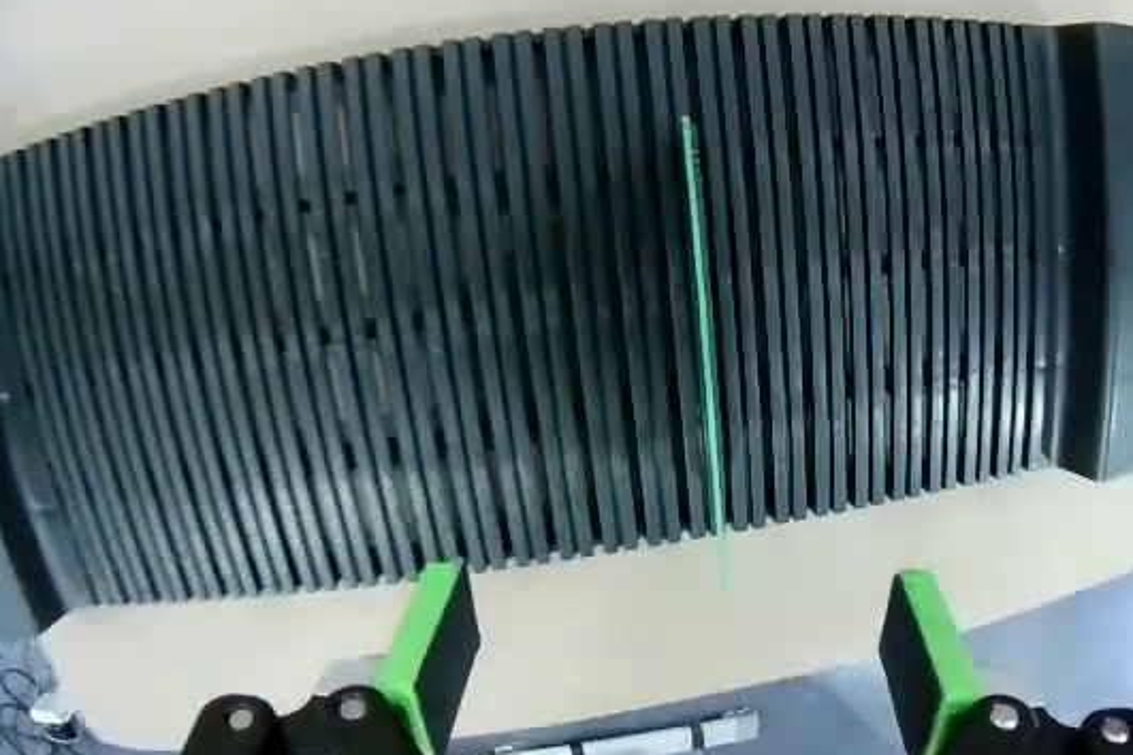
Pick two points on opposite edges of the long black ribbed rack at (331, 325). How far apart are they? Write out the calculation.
Real size ~ 17.4 cm
Opposite edges: (542, 33), (601, 546)
Size in the image = sqrt((601 - 542)**2 + (546 - 33)**2) = 516 px
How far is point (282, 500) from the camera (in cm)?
23.9
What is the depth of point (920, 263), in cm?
25.8
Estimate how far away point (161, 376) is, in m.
0.22
